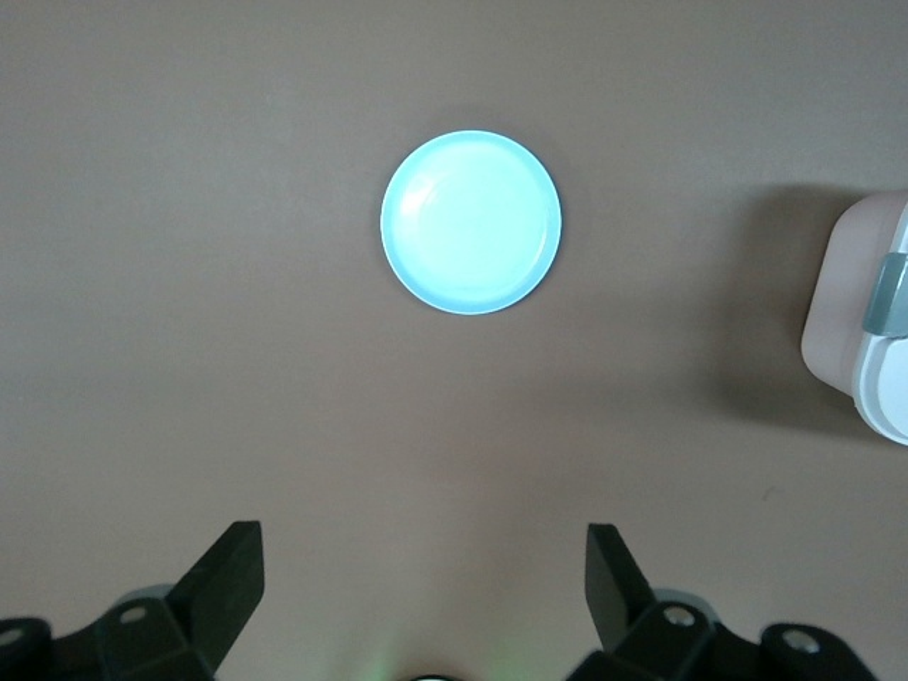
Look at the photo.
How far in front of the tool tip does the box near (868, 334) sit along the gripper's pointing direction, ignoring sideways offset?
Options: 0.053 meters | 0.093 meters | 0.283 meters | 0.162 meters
0.283 meters
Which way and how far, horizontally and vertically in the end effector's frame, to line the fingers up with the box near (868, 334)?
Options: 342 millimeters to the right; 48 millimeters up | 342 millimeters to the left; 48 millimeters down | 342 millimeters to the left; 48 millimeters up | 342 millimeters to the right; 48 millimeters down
342 millimeters to the right; 48 millimeters up
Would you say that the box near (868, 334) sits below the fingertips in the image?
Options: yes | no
no
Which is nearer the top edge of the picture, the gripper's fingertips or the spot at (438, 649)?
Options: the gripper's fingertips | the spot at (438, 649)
the gripper's fingertips
